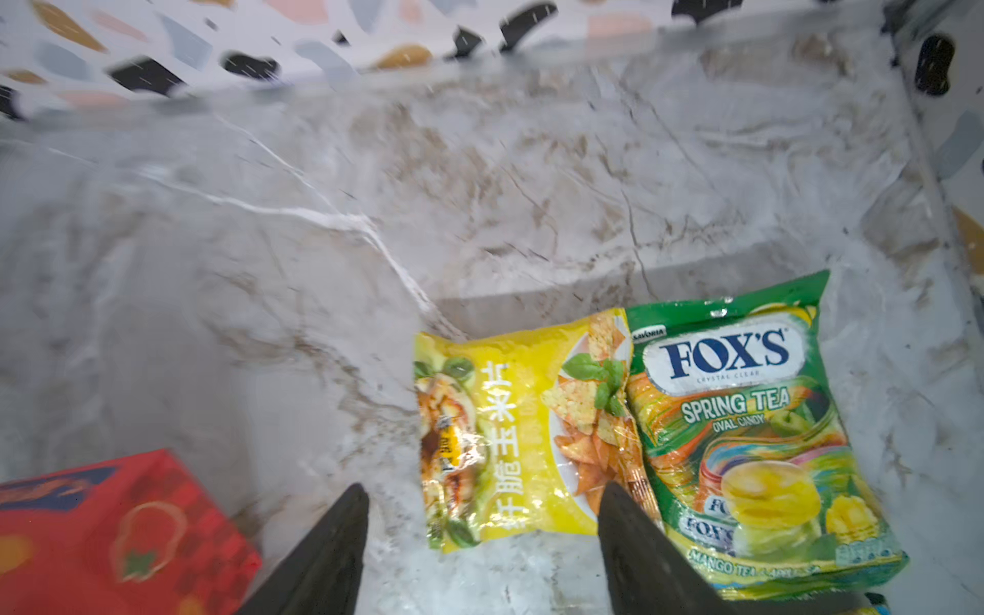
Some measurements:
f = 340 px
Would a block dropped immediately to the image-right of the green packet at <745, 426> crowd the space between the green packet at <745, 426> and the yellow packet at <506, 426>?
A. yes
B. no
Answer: B.
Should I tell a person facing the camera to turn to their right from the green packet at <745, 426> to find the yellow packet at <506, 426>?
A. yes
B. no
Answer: A.
